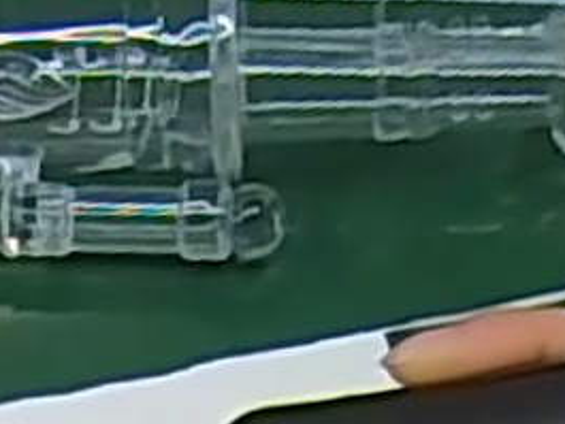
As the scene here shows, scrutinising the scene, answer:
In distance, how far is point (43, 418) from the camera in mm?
418

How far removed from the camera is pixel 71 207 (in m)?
0.47

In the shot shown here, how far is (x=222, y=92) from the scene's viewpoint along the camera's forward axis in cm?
45.6

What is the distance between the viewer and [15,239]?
1.524 feet

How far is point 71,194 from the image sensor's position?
472 mm

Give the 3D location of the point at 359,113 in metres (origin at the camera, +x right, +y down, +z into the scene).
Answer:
(0.024, -0.030, 0.484)

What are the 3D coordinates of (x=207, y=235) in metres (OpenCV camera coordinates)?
(-0.022, 0.007, 0.464)

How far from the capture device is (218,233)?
18.25 inches

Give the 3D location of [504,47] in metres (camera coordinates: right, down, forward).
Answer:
(0.068, -0.051, 0.488)

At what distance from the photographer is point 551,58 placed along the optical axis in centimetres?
48.6

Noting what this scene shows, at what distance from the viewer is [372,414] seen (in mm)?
245

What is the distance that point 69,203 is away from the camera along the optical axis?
1.546 feet
